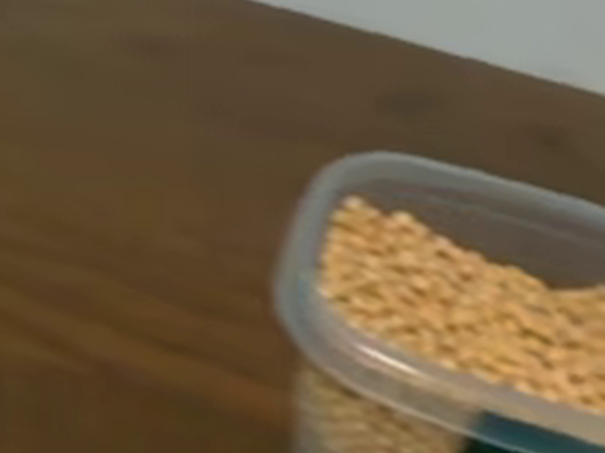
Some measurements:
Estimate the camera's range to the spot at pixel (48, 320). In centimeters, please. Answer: Somewhere near 34.2 cm.
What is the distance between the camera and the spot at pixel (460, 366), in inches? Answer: Around 11.3 in.
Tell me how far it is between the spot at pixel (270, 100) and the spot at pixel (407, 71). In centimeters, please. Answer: Roughly 10.5 cm in a straight line.
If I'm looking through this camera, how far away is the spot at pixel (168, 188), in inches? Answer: 16.6 in from the camera.
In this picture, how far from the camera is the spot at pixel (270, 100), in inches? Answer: About 19.7 in from the camera.
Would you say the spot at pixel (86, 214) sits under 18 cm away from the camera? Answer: Nope
